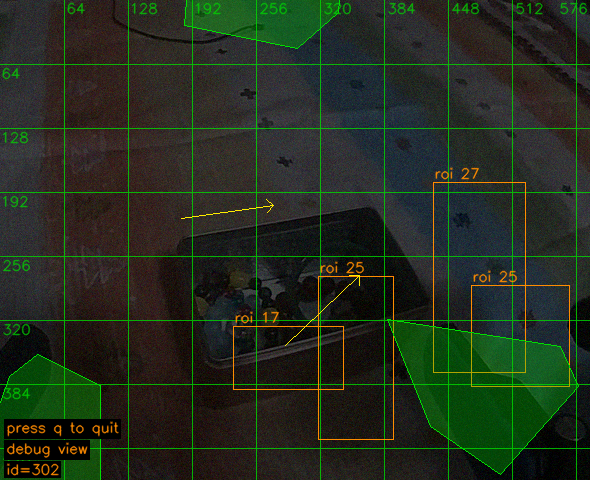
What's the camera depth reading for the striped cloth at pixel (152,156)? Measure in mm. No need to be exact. 420 mm
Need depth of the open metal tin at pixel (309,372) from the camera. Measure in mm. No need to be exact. 281 mm
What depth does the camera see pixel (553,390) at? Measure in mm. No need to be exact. 316 mm
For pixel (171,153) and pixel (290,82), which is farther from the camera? pixel (290,82)
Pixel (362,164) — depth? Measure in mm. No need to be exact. 461 mm
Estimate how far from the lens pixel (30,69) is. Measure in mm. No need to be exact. 482 mm
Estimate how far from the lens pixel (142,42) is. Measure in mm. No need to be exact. 557 mm
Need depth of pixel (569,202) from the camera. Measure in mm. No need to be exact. 487 mm
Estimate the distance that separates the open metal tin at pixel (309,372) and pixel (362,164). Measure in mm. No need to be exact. 247 mm
